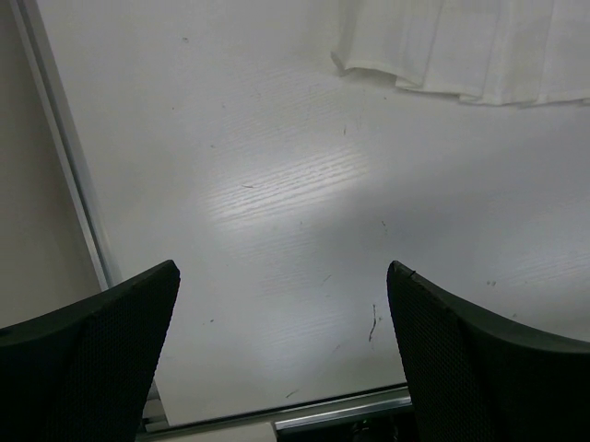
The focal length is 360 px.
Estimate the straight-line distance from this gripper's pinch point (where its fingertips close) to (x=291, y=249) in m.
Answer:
0.235

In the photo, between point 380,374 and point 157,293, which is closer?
point 157,293

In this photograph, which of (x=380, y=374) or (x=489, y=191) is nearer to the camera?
(x=489, y=191)

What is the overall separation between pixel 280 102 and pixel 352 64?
0.262 feet

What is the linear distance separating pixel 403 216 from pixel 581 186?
16.6 cm

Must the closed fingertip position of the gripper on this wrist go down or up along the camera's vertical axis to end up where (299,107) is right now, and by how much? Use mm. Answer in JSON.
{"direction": "up", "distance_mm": 137}

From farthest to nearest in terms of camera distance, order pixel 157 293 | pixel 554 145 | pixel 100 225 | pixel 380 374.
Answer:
1. pixel 100 225
2. pixel 380 374
3. pixel 554 145
4. pixel 157 293

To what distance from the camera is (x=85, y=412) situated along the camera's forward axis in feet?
0.271

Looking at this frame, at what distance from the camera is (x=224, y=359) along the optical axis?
16.02 inches

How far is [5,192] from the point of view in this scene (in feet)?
1.433

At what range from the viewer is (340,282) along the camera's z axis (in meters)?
0.380

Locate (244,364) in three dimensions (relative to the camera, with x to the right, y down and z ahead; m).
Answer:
(-0.056, 0.156, 0.404)

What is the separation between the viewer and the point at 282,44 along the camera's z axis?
36.7cm

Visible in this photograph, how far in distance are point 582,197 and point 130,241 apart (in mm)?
467

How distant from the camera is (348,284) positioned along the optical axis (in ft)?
1.242

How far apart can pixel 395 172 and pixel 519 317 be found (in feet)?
0.623

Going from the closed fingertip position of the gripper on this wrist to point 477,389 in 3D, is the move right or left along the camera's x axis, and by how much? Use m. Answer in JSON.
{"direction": "right", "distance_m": 0.043}

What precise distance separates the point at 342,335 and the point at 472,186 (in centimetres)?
20.1

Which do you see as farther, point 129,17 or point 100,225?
point 100,225

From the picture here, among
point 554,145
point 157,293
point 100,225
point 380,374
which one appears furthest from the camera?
point 100,225

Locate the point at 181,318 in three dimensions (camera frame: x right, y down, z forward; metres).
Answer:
(-0.129, 0.106, 0.410)

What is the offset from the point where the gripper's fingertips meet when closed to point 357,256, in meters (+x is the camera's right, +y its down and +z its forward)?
(0.070, 0.016, 0.225)

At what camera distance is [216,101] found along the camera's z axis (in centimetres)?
38.2

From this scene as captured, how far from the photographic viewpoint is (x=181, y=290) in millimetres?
407

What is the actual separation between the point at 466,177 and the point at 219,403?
36.3 centimetres

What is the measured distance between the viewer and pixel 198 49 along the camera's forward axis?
14.96 inches

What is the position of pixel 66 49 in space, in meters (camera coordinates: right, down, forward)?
(-0.257, -0.197, 0.402)
